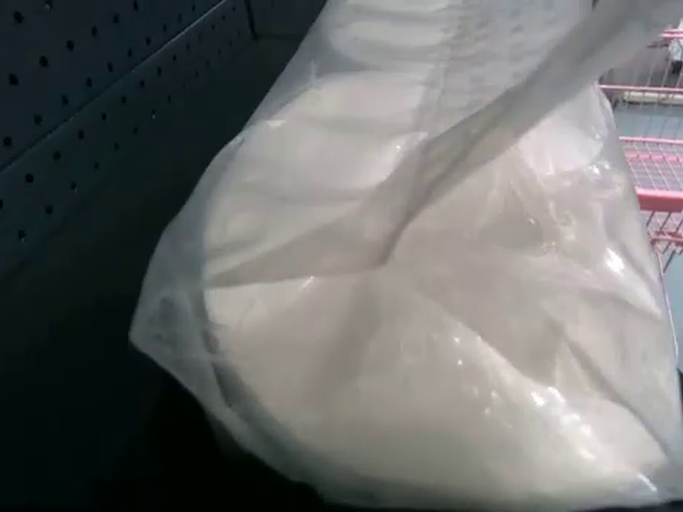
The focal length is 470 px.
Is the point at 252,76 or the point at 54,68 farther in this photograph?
the point at 252,76

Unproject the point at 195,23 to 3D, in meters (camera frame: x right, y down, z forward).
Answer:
(-0.133, -0.214, 0.445)

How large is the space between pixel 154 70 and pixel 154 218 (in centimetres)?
15.5

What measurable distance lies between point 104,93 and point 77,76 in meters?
0.022

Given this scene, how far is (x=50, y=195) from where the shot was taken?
0.317m

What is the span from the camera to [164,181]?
13.43 inches

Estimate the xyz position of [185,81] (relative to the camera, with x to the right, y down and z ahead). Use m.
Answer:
(-0.137, -0.155, 0.429)

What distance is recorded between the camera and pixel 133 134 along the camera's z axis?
1.232 feet

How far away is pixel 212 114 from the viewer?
406mm

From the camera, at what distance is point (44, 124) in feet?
1.027

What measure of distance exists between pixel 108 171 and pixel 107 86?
0.204ft

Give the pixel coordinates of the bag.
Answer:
[453, 342]

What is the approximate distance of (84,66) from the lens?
337mm

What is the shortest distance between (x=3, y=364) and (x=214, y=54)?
1.098 ft

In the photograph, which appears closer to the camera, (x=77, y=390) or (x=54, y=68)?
(x=77, y=390)

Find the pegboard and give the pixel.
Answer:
(13, 127)

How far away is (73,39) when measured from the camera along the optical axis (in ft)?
1.079

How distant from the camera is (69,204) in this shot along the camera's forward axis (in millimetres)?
328
